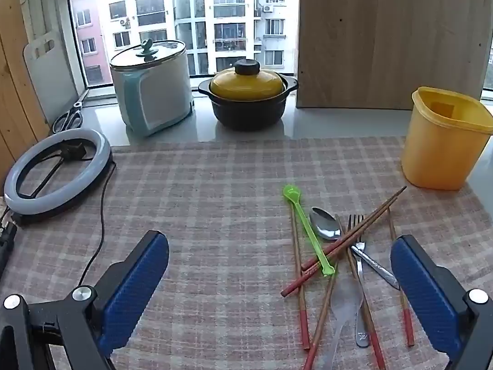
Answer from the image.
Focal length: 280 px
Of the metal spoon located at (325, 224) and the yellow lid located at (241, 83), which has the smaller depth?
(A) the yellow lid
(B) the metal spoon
(B) the metal spoon

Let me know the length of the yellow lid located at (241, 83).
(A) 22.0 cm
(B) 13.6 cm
(B) 13.6 cm

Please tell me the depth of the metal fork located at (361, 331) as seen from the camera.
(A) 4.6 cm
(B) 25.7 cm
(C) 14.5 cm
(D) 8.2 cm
(B) 25.7 cm

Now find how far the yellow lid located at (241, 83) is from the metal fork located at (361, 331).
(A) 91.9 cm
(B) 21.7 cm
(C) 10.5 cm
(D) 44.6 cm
(D) 44.6 cm

